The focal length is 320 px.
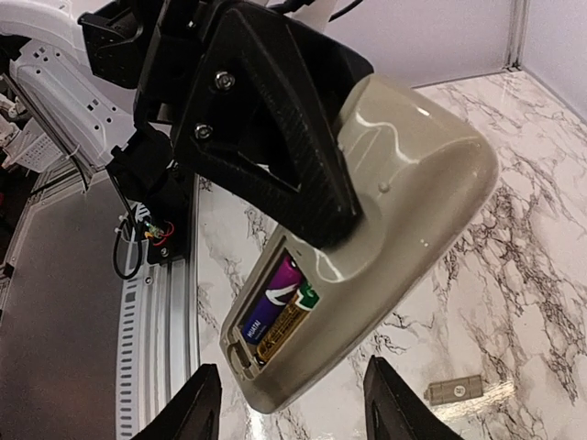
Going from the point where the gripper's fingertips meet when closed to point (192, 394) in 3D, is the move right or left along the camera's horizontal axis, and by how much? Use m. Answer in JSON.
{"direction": "left", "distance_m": 0.027}

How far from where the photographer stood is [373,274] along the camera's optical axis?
0.076 meters

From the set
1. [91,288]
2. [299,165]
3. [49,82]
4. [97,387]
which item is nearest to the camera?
[299,165]

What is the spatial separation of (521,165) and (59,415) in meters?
0.765

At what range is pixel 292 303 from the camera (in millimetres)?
101

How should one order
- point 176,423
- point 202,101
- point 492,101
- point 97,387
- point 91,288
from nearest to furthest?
1. point 176,423
2. point 202,101
3. point 97,387
4. point 91,288
5. point 492,101

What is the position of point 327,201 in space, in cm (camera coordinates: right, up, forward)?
(1.0, 0.4, 7.7)

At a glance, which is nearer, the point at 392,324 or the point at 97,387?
the point at 392,324

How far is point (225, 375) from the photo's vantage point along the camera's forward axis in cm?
31.3

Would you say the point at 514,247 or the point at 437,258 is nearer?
the point at 437,258

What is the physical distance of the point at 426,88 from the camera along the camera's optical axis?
1.701 feet

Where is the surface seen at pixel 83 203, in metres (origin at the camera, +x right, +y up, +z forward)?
(-0.433, 0.031, 0.579)

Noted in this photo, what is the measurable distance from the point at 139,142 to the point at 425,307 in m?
0.385

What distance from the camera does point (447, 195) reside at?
0.063 m

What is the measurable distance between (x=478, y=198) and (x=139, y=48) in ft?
0.682

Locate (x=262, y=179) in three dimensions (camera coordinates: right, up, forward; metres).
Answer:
(-0.007, 0.012, 0.095)

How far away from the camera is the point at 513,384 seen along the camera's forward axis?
0.226m

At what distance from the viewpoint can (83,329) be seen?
0.391 metres

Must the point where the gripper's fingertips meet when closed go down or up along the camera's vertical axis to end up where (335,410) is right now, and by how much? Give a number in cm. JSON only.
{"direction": "down", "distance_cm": 13.6}

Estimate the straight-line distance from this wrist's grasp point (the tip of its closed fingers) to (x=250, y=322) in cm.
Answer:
2.9

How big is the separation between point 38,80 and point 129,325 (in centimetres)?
33.9

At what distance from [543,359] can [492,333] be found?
69 mm

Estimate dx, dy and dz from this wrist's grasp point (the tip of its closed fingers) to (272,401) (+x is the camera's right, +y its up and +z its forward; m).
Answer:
(-0.007, -0.020, 0.015)

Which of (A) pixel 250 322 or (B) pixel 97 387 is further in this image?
(B) pixel 97 387

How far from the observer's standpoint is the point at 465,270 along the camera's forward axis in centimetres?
31.3

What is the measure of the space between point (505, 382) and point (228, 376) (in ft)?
0.956

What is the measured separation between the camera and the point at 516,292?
278 millimetres
